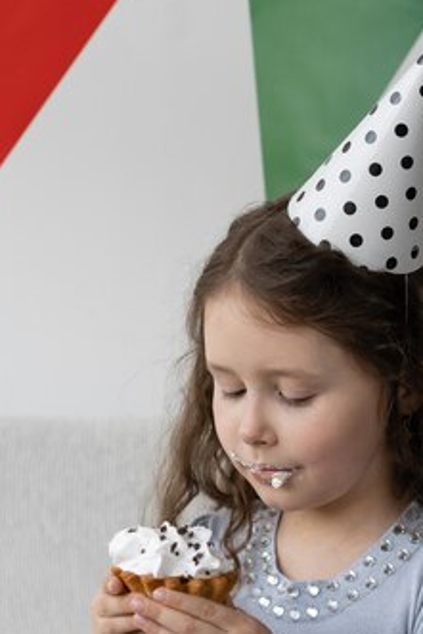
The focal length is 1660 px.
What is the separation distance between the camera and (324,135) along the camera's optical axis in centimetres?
210

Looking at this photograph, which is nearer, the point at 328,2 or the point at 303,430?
the point at 303,430

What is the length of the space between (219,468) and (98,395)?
45 cm

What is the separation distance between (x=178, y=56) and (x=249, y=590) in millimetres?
844

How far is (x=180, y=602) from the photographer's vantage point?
1213mm

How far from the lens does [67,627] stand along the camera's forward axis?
1816 millimetres

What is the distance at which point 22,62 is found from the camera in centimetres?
205

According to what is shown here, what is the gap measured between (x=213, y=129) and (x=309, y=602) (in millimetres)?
819

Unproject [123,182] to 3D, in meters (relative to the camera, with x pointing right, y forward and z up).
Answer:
(-0.11, 2.11, 0.17)

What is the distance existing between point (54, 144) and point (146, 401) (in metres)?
0.34

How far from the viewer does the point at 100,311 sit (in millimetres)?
2097

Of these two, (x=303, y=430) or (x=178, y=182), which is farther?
(x=178, y=182)

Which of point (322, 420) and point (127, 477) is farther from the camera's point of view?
point (127, 477)

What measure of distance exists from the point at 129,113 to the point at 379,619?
34.7 inches

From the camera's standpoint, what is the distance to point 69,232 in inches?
82.4

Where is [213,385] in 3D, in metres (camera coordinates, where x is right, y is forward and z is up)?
(0.00, 1.68, -0.07)

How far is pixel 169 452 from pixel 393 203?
47cm

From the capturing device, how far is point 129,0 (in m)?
2.10

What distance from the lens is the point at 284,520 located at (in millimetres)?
1554

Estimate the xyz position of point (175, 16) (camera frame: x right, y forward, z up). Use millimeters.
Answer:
(-45, 2119, 377)

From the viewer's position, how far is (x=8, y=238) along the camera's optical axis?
2.08m
